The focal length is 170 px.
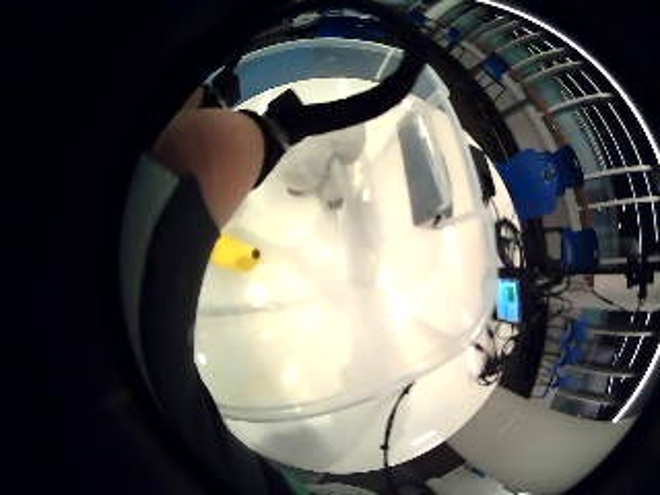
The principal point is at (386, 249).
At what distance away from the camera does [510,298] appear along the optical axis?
0.967ft

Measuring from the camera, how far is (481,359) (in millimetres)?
344

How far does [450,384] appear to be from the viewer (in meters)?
0.30

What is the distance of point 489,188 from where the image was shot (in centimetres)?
37.7

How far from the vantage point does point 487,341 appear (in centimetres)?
35.4

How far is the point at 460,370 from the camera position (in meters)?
0.31

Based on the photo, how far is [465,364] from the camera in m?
0.32
